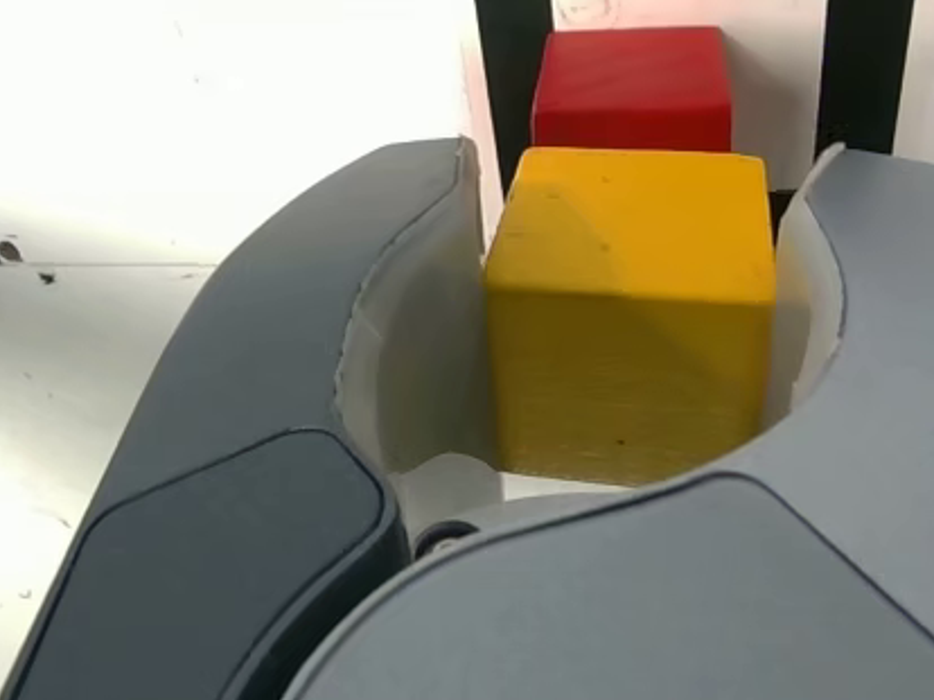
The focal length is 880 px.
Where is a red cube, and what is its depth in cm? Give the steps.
Pixel: (614, 86)
Opposite edges: (538, 89), (729, 89)
Size in the image = 729 - 538 = 191 px
Real size ≈ 3.9 cm
Depth = focal length * real size / size in the image = 880 * 3.9 / 191 = 18.0 cm
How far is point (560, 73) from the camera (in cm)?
19.2
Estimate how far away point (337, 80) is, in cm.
22.6
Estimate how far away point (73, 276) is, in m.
0.283
